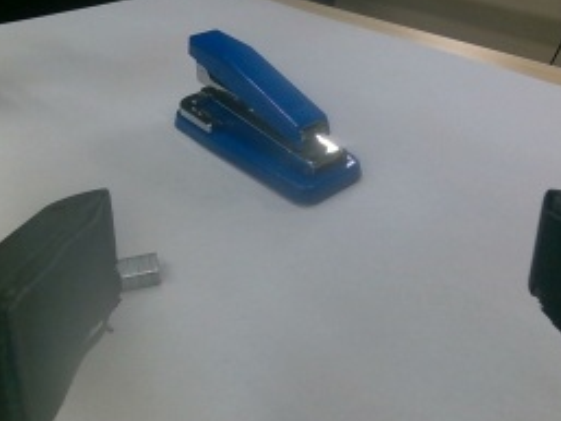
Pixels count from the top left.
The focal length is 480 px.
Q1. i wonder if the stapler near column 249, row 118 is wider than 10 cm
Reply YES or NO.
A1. NO

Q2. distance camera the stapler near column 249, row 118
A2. approx. 28.5 cm

